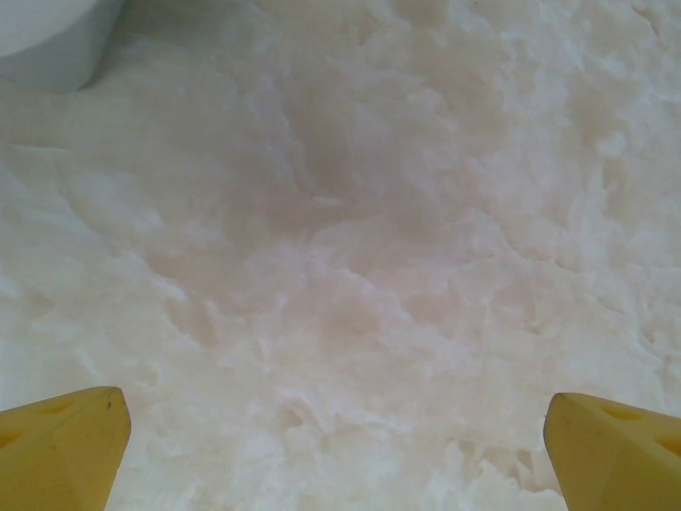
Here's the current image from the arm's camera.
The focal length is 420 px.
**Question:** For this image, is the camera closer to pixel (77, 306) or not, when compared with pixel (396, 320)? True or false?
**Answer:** True

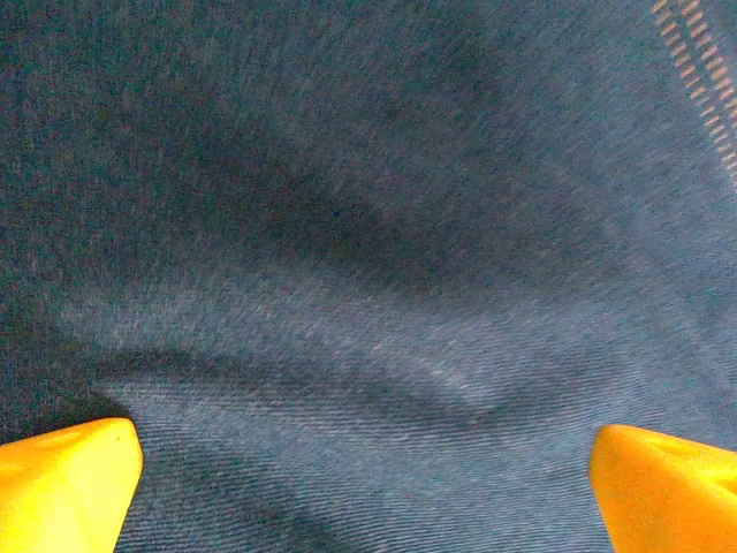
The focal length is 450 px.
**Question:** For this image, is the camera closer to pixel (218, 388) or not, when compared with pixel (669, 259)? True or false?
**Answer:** True

